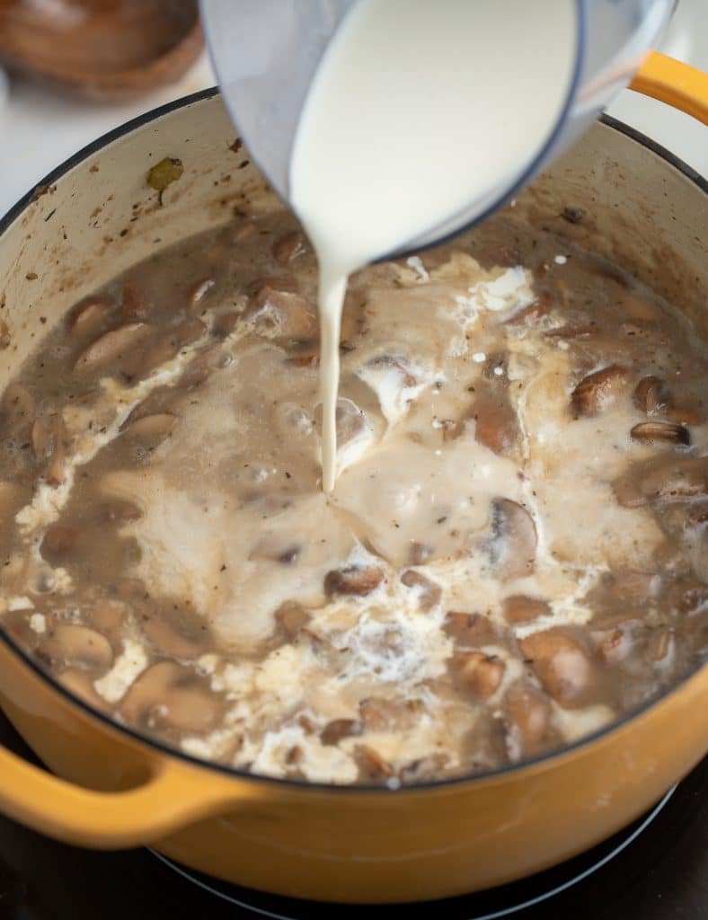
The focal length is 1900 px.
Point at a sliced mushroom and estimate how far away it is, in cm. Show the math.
Pixel: (171, 701)
Edge pixels: (123, 696), (223, 707)
Size in pixels = √((223 − 123)² + (707 − 696)²) = 101 px
Real size ≈ 3.3 cm
Depth = focal length × real size ÷ size in pixels = 1900 × 3.3 ÷ 101 = 62.1 cm
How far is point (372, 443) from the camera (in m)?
0.714
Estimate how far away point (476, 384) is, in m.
0.738
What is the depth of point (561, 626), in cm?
65.5
